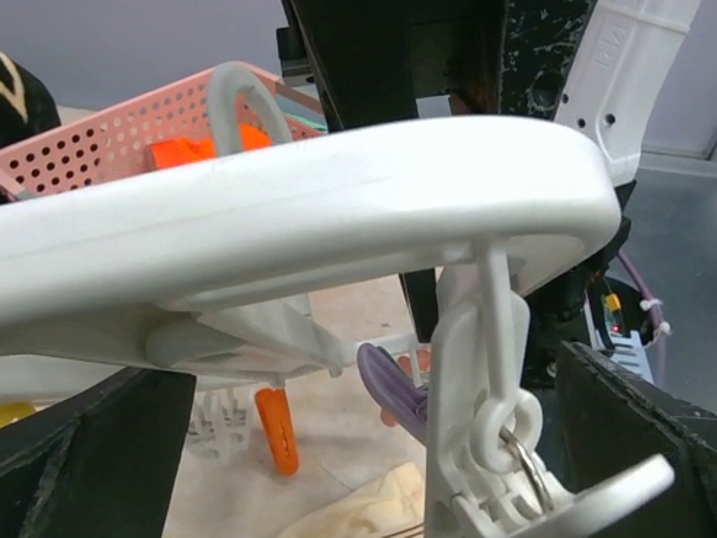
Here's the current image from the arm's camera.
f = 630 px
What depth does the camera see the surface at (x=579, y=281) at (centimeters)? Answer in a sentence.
The estimated depth of the surface at (x=579, y=281) from the camera is 51.0 centimetres.
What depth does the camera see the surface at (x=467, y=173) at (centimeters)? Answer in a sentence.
The estimated depth of the surface at (x=467, y=173) from the camera is 6.2 centimetres.
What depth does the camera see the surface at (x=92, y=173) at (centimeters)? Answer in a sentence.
The estimated depth of the surface at (x=92, y=173) from the camera is 61.0 centimetres.
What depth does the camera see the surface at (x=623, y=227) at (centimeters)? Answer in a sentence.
The estimated depth of the surface at (x=623, y=227) from the camera is 45.4 centimetres.
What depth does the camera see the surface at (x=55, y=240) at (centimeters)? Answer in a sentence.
The estimated depth of the surface at (x=55, y=240) from the camera is 6.5 centimetres.
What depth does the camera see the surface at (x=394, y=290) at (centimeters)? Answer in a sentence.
The estimated depth of the surface at (x=394, y=290) from the camera is 56.4 centimetres.
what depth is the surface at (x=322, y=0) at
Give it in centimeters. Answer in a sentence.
Measured from the camera, the surface at (x=322, y=0) is 11.7 centimetres away.
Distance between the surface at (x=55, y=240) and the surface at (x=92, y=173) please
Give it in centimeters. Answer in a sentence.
The real-world distance between the surface at (x=55, y=240) and the surface at (x=92, y=173) is approximately 59.7 centimetres.
